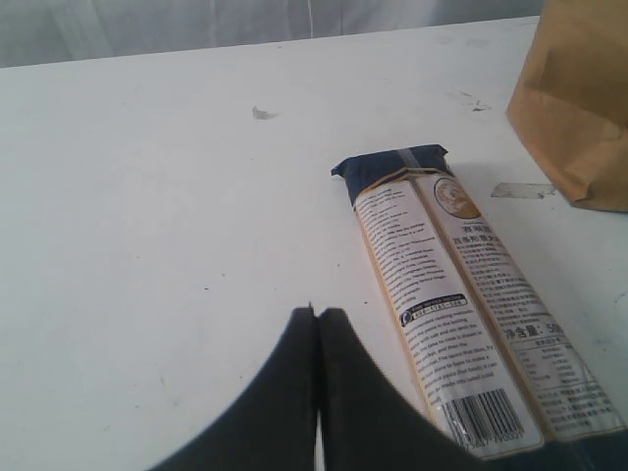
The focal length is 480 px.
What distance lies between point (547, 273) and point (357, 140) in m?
0.21

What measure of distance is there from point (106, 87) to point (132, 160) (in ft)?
0.61

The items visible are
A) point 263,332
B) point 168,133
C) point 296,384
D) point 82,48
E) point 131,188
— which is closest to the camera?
point 296,384

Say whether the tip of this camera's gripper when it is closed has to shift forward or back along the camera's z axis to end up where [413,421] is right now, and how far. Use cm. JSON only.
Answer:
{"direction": "back", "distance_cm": 4.8}

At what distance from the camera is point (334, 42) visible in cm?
67.0

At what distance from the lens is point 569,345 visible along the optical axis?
253mm

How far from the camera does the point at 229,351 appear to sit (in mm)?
286

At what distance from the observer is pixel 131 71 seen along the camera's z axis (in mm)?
622

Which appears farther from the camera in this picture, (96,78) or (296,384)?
(96,78)

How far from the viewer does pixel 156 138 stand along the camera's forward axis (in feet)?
1.59

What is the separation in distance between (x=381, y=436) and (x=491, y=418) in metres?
0.18

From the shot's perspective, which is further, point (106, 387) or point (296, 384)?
point (106, 387)

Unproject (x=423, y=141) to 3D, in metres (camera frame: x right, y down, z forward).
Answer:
(0.105, -0.068, 0.459)

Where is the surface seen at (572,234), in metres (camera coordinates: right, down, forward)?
(0.187, 0.015, 0.350)

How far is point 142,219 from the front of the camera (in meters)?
0.39

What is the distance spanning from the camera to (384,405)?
7.5 cm

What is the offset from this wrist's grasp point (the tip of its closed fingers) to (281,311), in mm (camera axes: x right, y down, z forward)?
(-22, 30, 187)

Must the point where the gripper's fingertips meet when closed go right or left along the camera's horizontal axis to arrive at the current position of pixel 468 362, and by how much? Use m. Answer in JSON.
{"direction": "right", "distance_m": 0.077}

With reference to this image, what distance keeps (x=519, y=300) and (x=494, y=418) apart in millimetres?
73

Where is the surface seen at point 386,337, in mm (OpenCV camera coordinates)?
(44, 73, 288)

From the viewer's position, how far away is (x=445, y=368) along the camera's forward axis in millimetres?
245

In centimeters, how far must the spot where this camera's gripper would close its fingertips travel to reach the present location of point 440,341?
15.5

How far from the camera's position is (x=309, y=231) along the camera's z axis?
36.5 centimetres

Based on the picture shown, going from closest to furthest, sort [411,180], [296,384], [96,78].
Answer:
[296,384]
[411,180]
[96,78]

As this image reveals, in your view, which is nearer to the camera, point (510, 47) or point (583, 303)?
point (583, 303)

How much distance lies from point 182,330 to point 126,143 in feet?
0.82

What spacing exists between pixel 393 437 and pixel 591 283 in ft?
0.99
